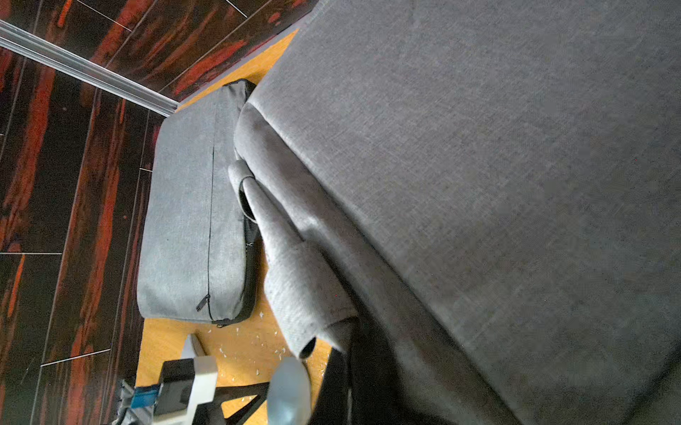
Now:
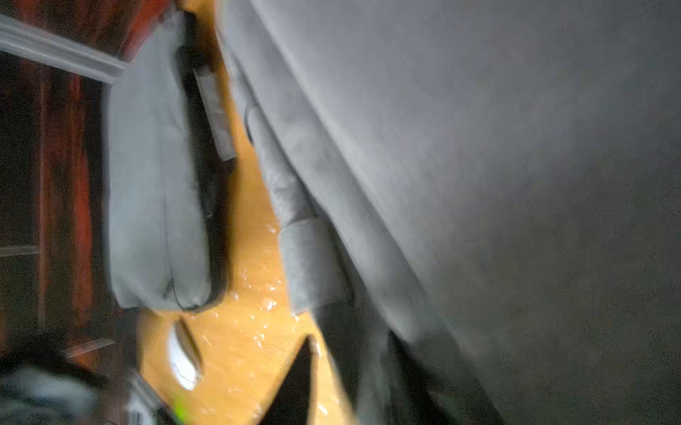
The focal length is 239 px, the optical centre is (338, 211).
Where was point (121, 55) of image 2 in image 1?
[166, 89]
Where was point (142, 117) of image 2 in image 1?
[197, 155]
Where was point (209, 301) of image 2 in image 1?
[239, 316]
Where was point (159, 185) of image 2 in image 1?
[207, 213]
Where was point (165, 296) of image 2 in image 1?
[198, 309]
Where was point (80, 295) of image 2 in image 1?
[89, 300]
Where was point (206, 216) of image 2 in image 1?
[247, 244]
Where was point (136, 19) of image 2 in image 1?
[190, 67]
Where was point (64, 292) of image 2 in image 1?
[75, 296]
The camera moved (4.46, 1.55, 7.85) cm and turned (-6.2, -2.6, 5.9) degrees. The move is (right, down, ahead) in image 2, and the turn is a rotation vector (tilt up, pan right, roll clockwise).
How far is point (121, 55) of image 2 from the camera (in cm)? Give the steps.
Match in image 1: (166, 89)
Lens distortion: small, but non-square pixels can throw off triangulation
Depth ~ 61.0 cm
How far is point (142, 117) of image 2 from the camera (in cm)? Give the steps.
Match in image 1: (197, 155)
Lens distortion: small
Without the rotation = (197, 155) rotated by (6.2, 2.6, -5.9) degrees = (201, 143)
Shift in x = 201 - 142 = 59 px
Pixels from centre = 201 - 338 = -137 px
Depth = (focal length * move right - pixels from centre * move ahead) / shift = (239 * 4.46 - (-137) * 7.85) / 59 = (1065.94 - (-1075.45)) / 59 = 2141.39 / 59 = 36.3 cm
